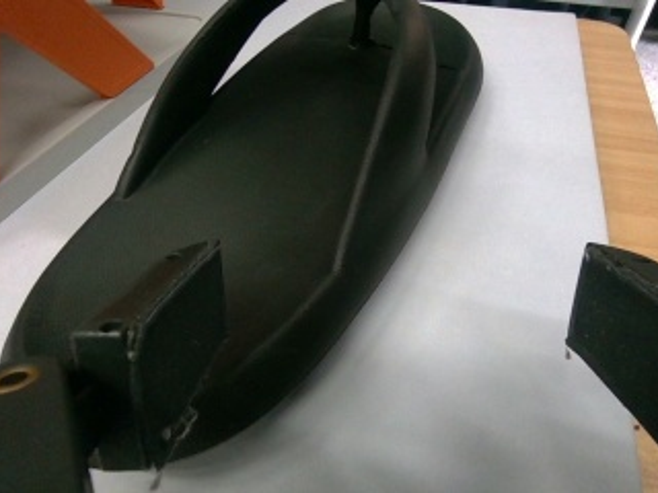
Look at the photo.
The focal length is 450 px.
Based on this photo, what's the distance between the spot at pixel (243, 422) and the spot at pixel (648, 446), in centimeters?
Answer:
11.5 cm
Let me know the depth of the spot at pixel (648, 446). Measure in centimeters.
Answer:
12.3 cm
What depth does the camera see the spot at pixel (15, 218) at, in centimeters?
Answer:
18.4 cm
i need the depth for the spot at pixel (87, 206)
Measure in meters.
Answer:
0.188 m
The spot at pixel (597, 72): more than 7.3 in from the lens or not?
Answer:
yep
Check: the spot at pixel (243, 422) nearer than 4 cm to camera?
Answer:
nope
